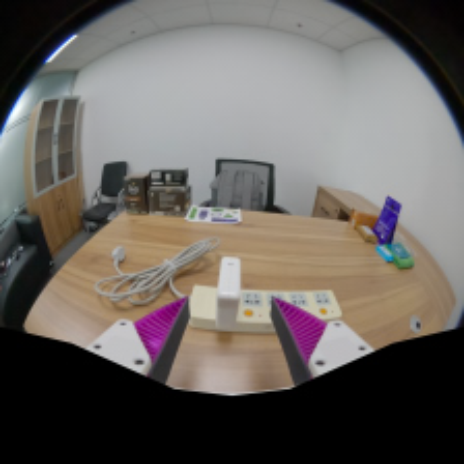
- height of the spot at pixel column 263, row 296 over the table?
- Its height is 3.4 cm.
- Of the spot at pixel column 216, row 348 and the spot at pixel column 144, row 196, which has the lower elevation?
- The spot at pixel column 216, row 348 is lower.
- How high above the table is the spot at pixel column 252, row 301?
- It's 3.4 cm up.
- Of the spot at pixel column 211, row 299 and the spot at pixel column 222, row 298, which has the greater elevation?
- The spot at pixel column 222, row 298 is higher.
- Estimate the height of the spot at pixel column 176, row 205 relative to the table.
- It's 4.0 cm up.
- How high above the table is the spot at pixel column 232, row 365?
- Its height is 0.0 cm.
